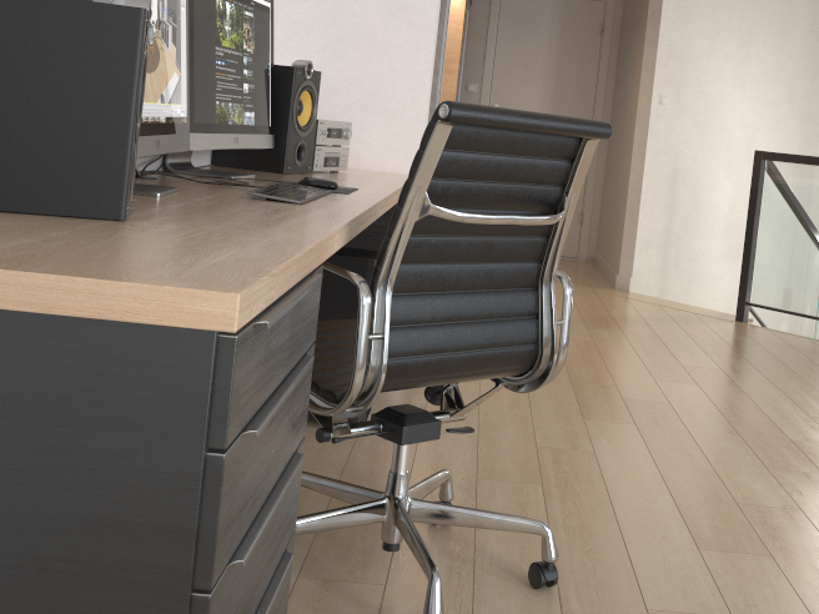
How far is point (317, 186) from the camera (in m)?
2.910
